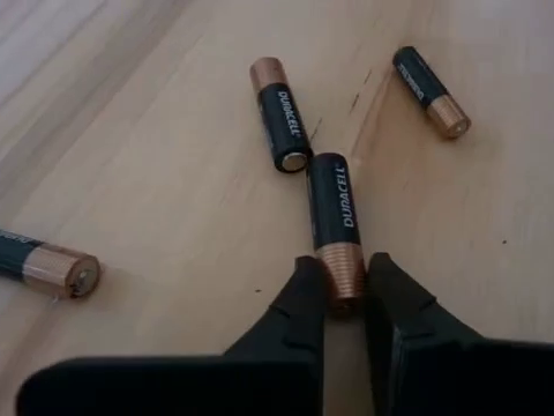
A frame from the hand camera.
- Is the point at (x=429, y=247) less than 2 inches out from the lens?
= No
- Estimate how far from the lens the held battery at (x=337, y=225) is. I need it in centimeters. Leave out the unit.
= 10.2
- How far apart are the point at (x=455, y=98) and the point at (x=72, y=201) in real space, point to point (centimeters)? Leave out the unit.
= 13.9
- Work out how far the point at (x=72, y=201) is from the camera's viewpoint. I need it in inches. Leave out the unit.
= 5.1
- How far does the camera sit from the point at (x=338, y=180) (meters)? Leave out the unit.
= 0.110
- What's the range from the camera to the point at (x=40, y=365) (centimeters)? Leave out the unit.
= 10.4
